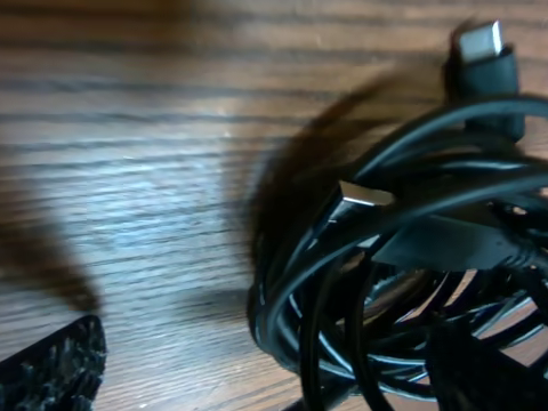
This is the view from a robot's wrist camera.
Estimate the camera's range to the spot at pixel <133, 343>.
11.1 cm.
Guess how far the spot at pixel <201, 317> is from the lens.
11.4 cm.
What is the distance between the camera and the spot at pixel <304, 324>?
8.4 cm.
quick check: the spot at pixel <233, 267> or the spot at pixel <283, 95> closer to cam?
The spot at pixel <283, 95>.
If I'm looking through this camera, how far away is the spot at pixel <144, 279>?
9.7 cm.
